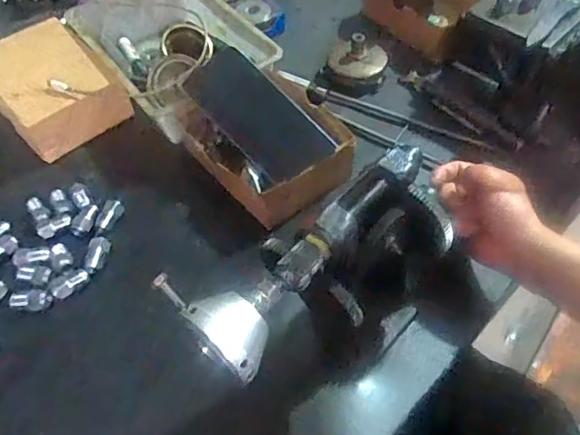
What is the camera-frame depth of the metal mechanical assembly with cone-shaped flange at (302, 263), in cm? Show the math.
Edges: (189, 327), (435, 193)
Actual span across the line of sight: about 18.4 cm
Span in the image = sqrt((435 - 189)^2 + (327 - 193)^2) = 280 px
Focal length: about 540 px
Distance from the camera = focal length * actual span / span in the image = 540 * 18.4 / 280 = 35.5 cm
